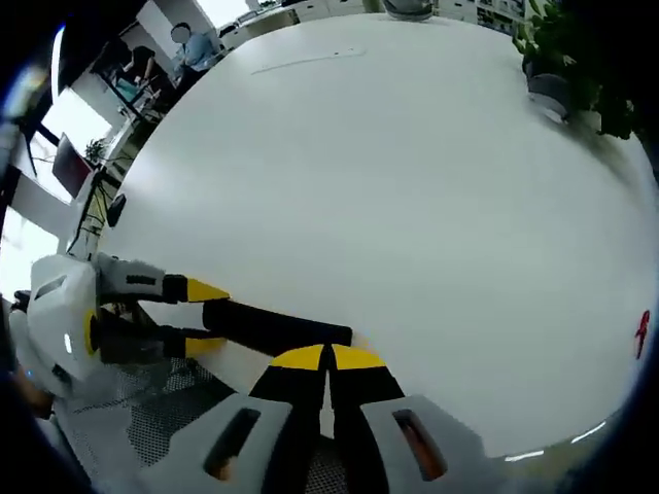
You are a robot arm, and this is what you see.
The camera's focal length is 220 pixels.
Point [432, 284] — depth? Roughly is fine. Answer: 6 inches
Point [459, 294] — depth? Roughly is fine. Answer: 6 inches
Point [435, 377] — depth? Roughly is fine. Answer: 5 inches
Point [379, 263] — depth? Roughly is fine. Answer: 7 inches
Point [440, 394] — depth? Roughly is fine. Answer: 5 inches
